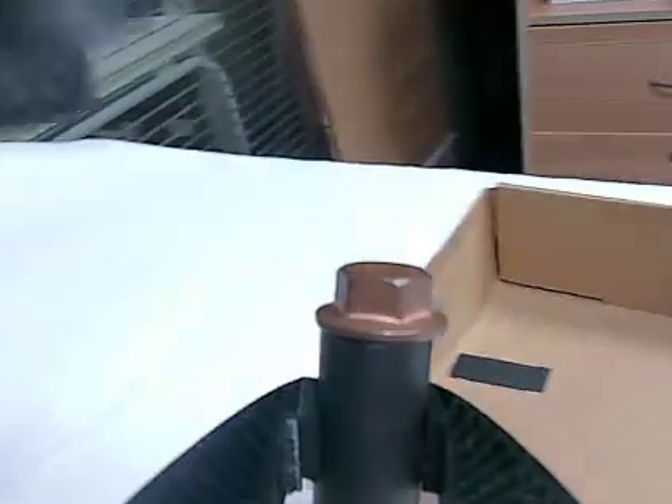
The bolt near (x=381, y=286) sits 124mm from the camera.
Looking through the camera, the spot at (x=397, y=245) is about 491mm away.
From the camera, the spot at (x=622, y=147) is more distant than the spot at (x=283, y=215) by 880mm.
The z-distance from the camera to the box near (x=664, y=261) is 367mm.
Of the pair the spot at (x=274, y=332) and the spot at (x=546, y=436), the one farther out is the spot at (x=274, y=332).
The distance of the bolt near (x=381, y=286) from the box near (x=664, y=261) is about 295mm.
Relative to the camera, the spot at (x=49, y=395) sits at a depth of 426mm.
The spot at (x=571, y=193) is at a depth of 391mm.
